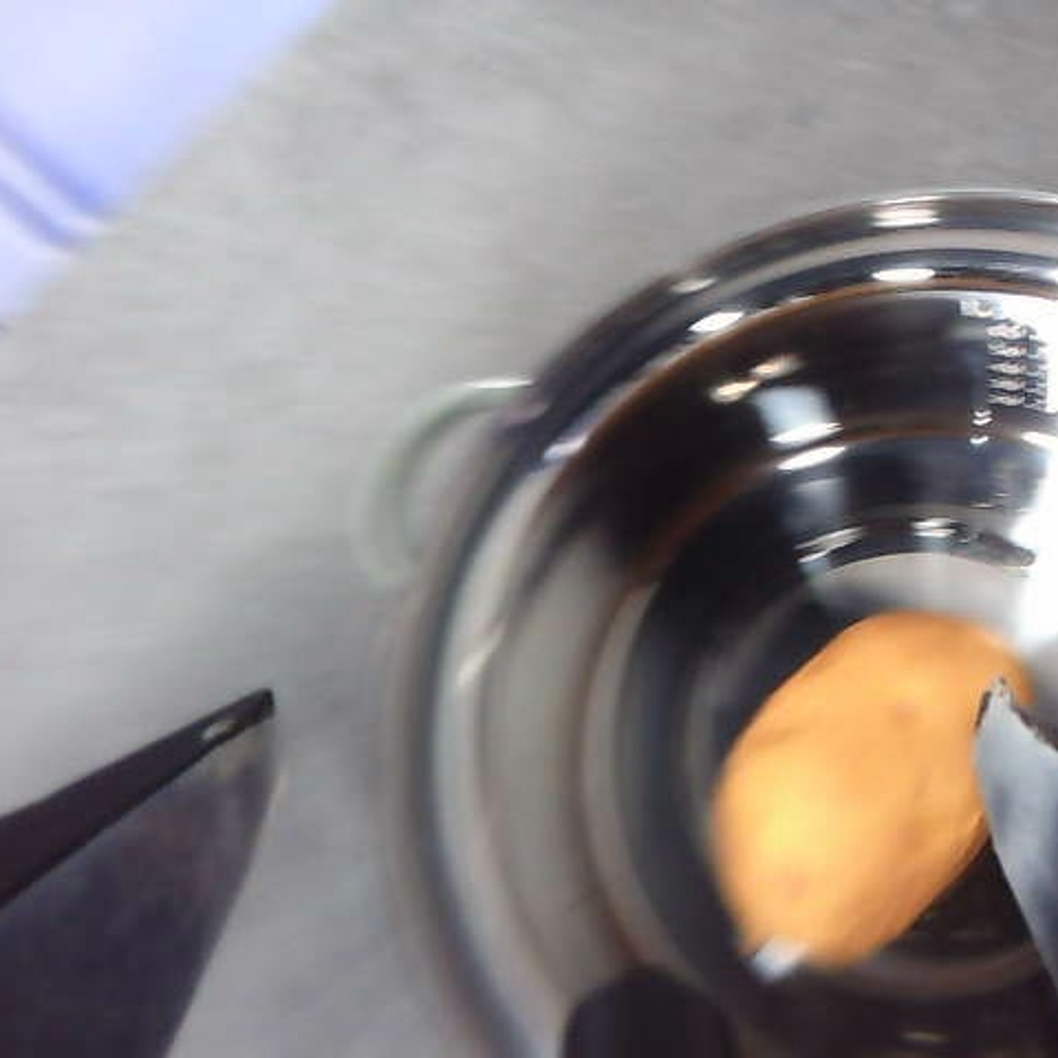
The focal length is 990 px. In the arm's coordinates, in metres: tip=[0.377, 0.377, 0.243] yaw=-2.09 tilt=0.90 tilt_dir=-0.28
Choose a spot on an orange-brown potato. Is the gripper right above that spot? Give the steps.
Orange-brown potato: pixel (847, 805)
Spot straight below the gripper: (772, 868)
Gap right in the picture ≈ 0.019 m
Gap up in the picture ≈ 0.012 m
Picture right, in the arm's axes = (cos(yaw), sin(yaw)) = (cos(-2.09), sin(-2.09)) = (-0.496, -0.868)
Picture up, in the arm's axes = (-sin(yaw), cos(yaw)) = (0.868, -0.496)
Move = gap right × picture right + gap up × picture up = 0.019 × (-0.496, -0.868) + 0.012 × (0.868, -0.496) = (0.001, -0.022) m
New position = tip + move = (0.377, 0.377) + (0.001, -0.022) = (0.378, 0.355) m
Distance to move = √(0.001² + (-0.022)²) = 0.022 m
Lined up (within 0.02 m)? 0.022 ≥ 0.02, so no
